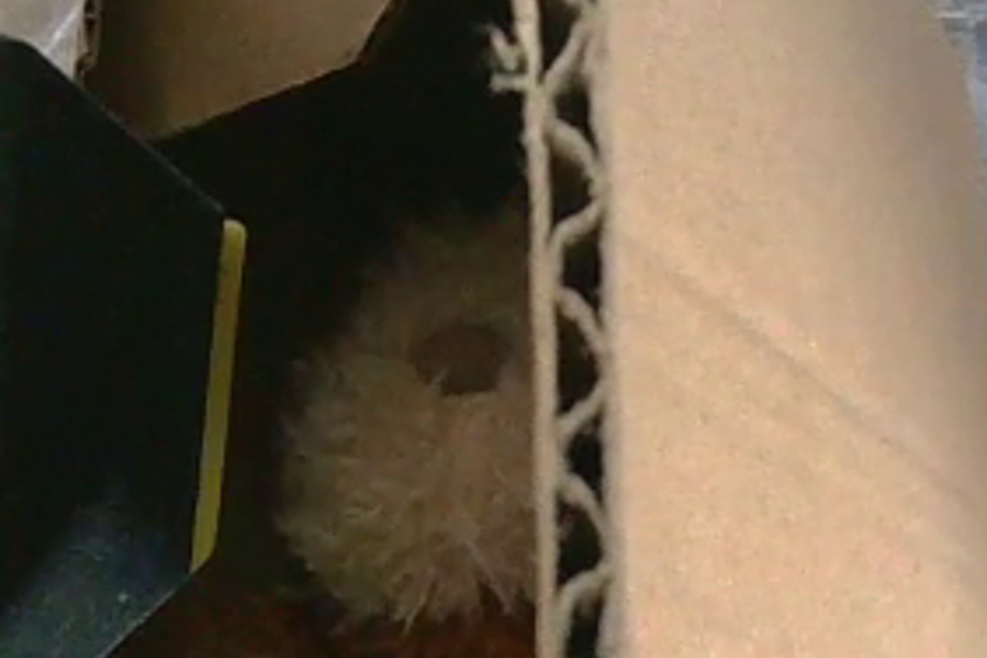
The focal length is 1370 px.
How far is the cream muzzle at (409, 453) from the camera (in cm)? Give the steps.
True span: about 6.2 cm
Endpoints: (404, 231), (413, 619)
Span in pixels = sqrt((413 - 404)^2 + (619 - 231)^2) = 388 px
Depth = focal length * true span / span in pixels = 1370 * 6.2 / 388 = 21.9 cm
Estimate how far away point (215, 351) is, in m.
0.135
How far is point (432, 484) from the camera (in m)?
0.212
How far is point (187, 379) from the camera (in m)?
0.131
